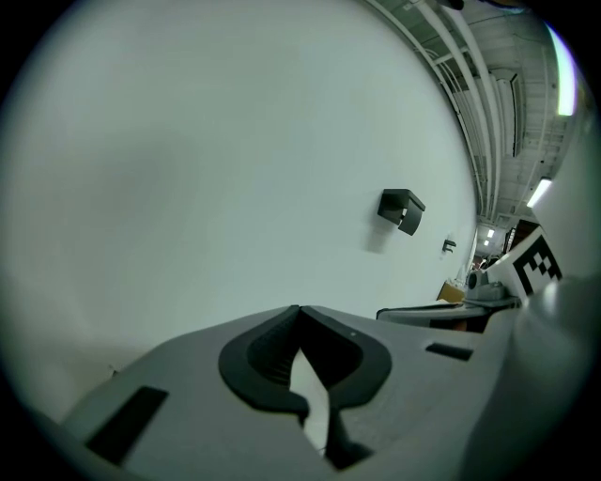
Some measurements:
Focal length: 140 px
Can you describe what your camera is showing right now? A fisheye view shows a pale wall with a dark fixture on it, parts of a gripper in the foreground, and a cluttered indoor space with ceiling lights off to the right.
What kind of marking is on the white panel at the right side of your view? A black-and-white square-patterned marker
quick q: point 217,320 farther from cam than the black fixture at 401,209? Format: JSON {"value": false}
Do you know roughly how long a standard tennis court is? A standard tennis court is about 23.8 metres (78 feet) long.
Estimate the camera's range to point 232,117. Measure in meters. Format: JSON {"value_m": 0.251}
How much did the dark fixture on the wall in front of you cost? I can't tell its price from a photo.
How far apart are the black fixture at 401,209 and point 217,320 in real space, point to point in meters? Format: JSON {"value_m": 0.690}
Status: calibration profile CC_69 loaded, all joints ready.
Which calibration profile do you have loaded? CC_69
